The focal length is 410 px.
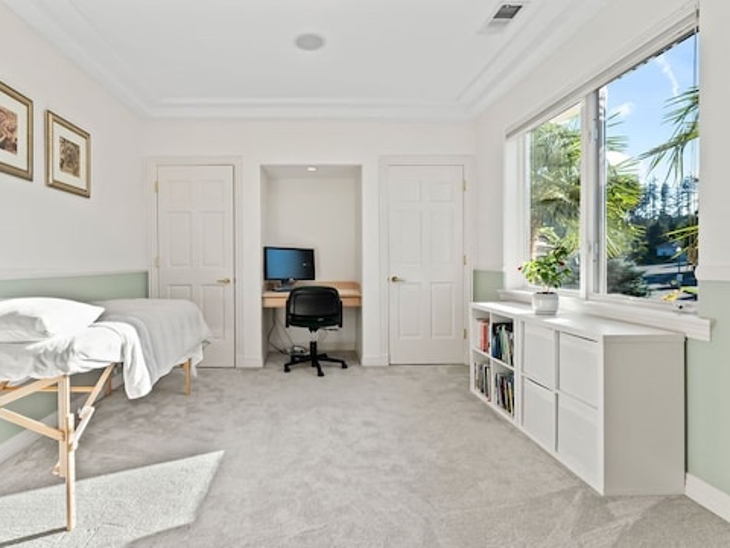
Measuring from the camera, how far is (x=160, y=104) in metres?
3.71

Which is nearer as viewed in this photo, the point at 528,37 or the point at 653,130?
the point at 653,130

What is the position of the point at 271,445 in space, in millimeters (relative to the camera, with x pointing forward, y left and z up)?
(2364, 559, -1007)

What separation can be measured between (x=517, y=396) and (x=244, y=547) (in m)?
1.91

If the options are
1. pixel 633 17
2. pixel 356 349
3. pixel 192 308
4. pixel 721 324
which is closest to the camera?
pixel 721 324

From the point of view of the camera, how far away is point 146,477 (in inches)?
75.8

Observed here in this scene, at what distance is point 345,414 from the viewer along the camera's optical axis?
2.89m

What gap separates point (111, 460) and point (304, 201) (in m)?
3.39

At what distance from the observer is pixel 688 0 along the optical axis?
206cm

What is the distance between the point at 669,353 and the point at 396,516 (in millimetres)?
1438

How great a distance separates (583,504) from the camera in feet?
6.28

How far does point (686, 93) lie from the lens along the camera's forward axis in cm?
222

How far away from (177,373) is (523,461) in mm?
3009

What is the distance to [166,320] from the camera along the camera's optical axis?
7.65 ft

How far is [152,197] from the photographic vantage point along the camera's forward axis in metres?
3.89

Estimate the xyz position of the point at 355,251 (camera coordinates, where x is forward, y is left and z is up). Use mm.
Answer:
(4940, 143, 264)

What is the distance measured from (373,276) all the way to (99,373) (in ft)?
8.54

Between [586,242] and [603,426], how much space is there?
1.26 metres

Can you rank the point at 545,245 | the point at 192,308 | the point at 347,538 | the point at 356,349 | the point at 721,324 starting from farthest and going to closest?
the point at 356,349
the point at 545,245
the point at 192,308
the point at 721,324
the point at 347,538

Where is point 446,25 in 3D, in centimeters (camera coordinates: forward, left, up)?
(280, -52, 165)

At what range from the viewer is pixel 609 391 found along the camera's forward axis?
2013 millimetres

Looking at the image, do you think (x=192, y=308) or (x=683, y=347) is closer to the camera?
(x=683, y=347)

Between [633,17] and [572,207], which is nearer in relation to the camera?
[633,17]
